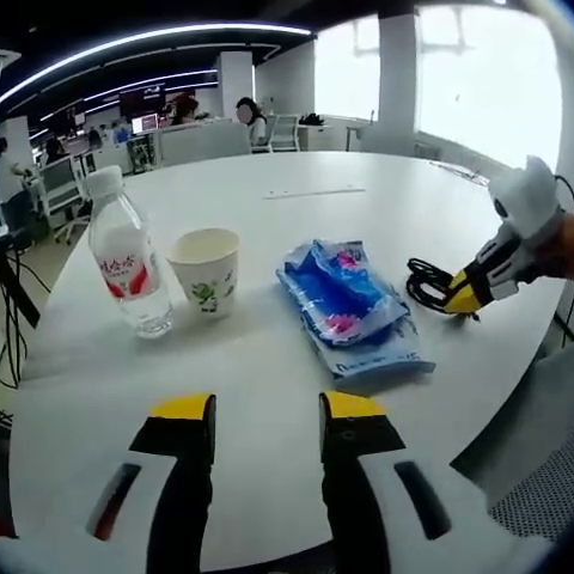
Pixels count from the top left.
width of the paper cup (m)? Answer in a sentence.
To grasp the paper cup, the gripper must open about 0.063 m.
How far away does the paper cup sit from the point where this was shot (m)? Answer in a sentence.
The camera sees the paper cup at a depth of 0.225 m.
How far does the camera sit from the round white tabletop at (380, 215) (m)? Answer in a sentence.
The round white tabletop lies at roughly 0.493 m from the camera.
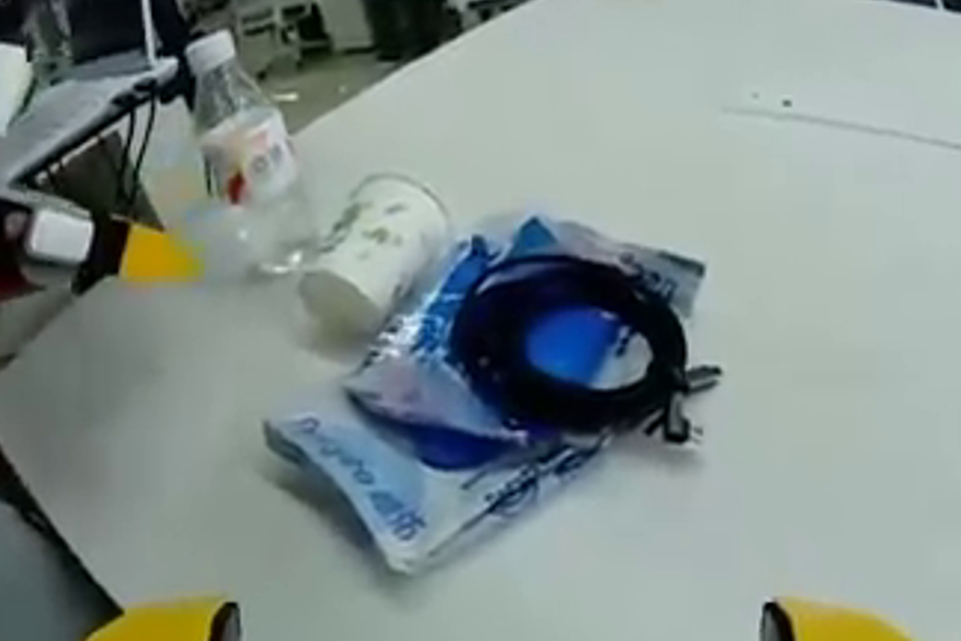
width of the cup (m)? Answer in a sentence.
To grasp the cup, the gripper must open about 0.056 m.
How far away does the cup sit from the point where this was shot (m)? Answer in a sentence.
The camera sees the cup at a depth of 0.339 m.
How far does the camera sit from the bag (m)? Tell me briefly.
The bag lies at roughly 0.271 m from the camera.
